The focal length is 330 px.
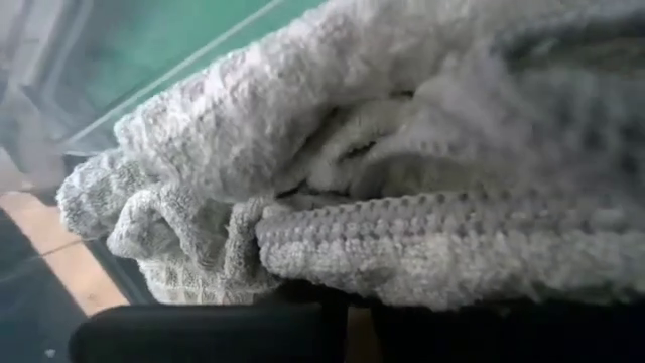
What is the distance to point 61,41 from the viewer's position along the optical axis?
0.629 ft

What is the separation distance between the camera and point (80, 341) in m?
0.037

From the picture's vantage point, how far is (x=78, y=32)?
0.185 metres

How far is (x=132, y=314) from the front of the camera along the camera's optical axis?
36mm

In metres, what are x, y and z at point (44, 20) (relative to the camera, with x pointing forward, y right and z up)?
(0.189, -0.164, 0.096)

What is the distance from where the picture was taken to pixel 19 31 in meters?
0.198

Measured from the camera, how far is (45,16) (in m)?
0.188

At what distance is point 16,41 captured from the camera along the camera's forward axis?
0.202 meters

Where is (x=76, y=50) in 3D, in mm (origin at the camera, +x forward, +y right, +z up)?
(191, -148, 79)

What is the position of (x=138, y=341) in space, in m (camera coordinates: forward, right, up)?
(0.036, -0.021, -0.018)

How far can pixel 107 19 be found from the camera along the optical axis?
17.5cm

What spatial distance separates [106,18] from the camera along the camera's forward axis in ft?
0.573
